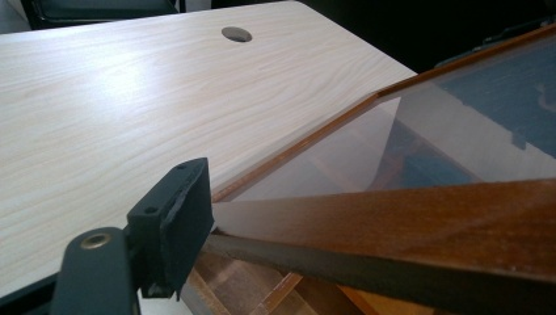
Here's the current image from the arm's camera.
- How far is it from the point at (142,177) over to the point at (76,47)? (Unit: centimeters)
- around 21.3 cm
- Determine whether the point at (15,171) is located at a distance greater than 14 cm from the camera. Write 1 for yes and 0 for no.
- 1
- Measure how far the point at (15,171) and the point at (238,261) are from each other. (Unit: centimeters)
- around 18.8 cm
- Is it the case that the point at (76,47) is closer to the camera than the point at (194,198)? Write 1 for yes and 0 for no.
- 0
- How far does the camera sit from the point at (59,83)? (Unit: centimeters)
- around 29.2 cm
